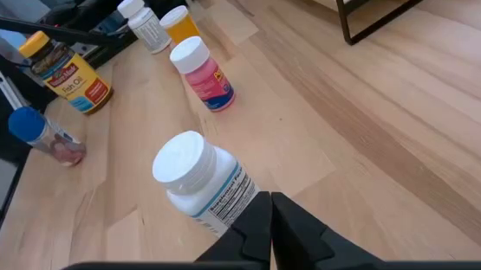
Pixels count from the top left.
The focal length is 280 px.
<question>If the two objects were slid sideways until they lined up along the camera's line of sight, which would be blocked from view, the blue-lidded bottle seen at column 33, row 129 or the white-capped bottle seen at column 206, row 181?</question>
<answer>the blue-lidded bottle</answer>
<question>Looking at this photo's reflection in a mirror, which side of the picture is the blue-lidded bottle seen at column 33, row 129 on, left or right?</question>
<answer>right</answer>
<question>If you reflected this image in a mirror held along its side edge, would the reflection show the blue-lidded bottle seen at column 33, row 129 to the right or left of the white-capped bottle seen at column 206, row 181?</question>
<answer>right</answer>
